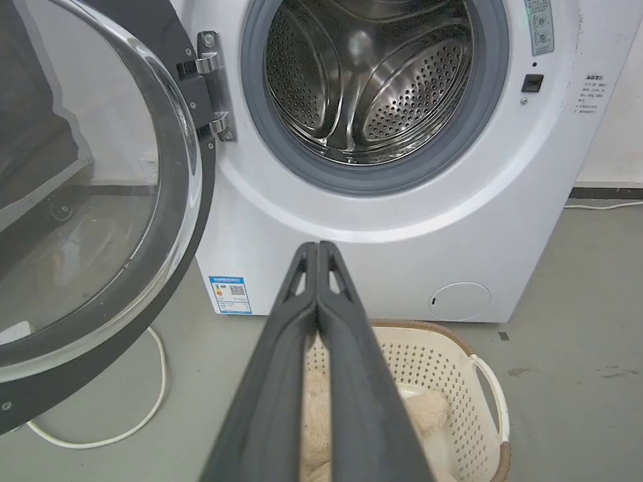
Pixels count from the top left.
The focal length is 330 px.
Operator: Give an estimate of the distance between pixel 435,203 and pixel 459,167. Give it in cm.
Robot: Approximately 6.5 cm.
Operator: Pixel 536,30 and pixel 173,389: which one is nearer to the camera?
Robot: Pixel 536,30.
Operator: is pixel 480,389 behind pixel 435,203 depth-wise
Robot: No.
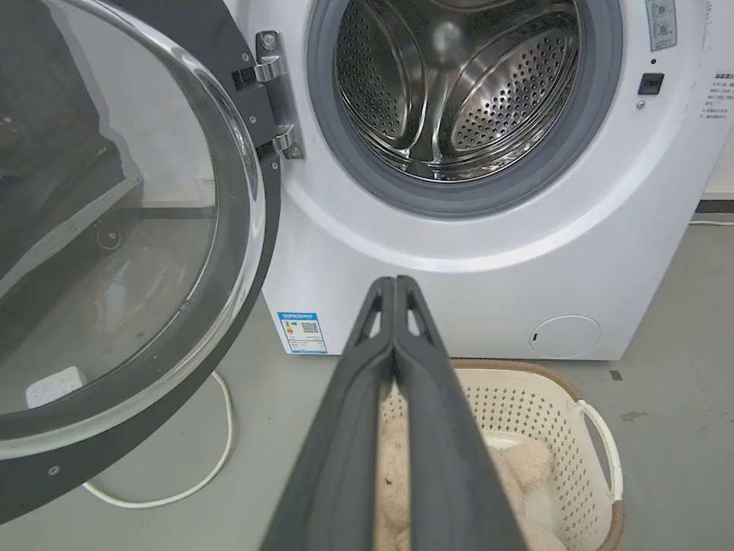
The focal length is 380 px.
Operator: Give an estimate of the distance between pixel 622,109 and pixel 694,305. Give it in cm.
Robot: Approximately 58.1 cm.
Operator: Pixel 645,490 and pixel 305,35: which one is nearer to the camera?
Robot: Pixel 305,35.
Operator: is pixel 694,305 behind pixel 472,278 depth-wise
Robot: Yes.
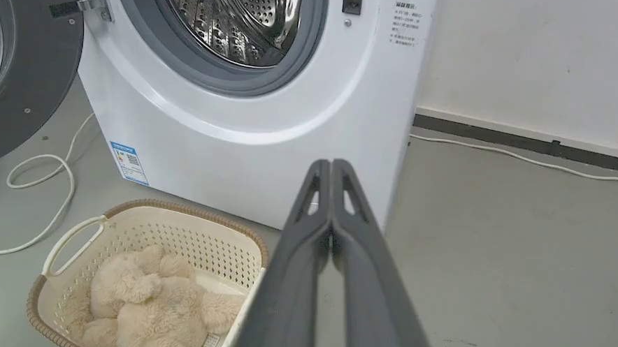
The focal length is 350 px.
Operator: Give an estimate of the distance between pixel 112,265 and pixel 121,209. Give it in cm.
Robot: Approximately 9.2 cm.
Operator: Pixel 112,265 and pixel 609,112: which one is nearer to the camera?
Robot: Pixel 112,265.
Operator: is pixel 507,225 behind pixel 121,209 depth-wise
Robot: Yes.
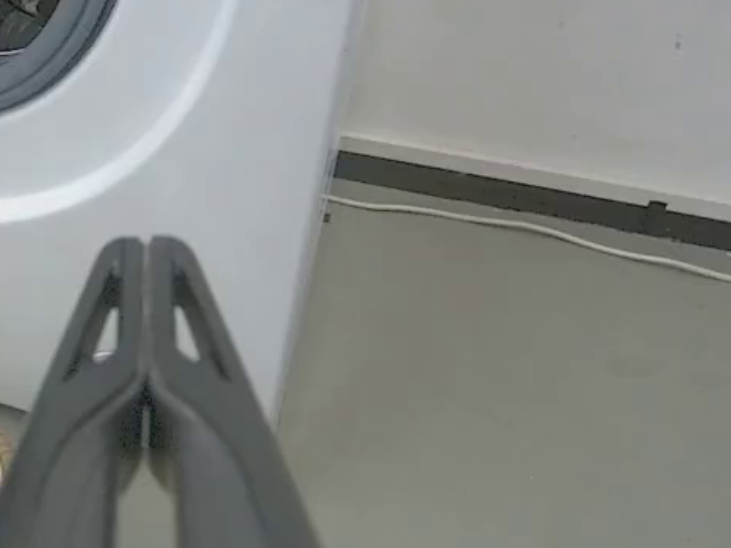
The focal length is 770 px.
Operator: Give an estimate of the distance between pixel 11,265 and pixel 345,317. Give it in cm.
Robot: Approximately 42.5 cm.
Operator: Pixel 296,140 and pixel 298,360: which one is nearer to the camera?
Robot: Pixel 296,140.
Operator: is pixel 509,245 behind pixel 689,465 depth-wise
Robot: Yes.
